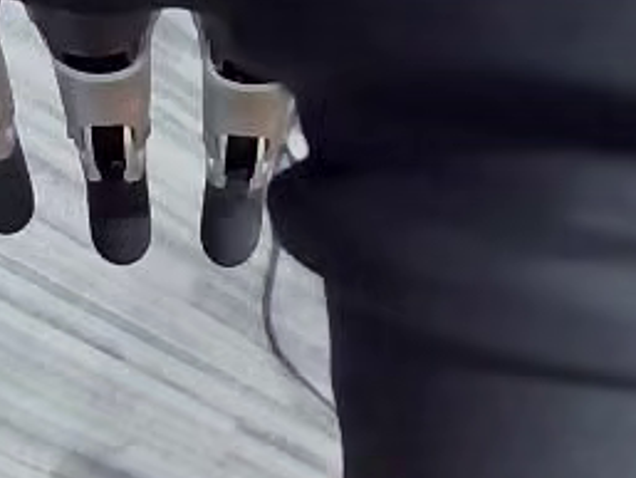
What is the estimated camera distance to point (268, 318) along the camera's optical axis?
0.68 metres

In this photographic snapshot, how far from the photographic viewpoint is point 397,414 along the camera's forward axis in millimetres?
70

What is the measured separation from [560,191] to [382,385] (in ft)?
0.08

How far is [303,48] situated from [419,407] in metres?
0.03

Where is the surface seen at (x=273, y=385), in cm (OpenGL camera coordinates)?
(-4.0, -13.3, -66.9)

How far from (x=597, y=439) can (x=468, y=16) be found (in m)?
0.04

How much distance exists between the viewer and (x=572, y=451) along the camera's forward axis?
6.4 cm

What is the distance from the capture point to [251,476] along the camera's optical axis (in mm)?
636

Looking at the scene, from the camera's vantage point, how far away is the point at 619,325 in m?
0.06

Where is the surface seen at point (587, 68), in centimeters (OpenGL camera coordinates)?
(1.7, 1.1, -5.2)

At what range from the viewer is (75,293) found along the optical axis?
0.58m

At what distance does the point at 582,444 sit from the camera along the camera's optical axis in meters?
0.06

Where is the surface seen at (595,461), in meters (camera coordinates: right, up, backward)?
(0.024, -0.019, -0.064)

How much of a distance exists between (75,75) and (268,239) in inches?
21.64

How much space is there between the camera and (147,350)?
60.4cm

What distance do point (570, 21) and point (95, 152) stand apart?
5.61 inches

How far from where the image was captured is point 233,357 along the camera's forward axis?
65.0 centimetres

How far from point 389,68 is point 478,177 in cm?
1.0
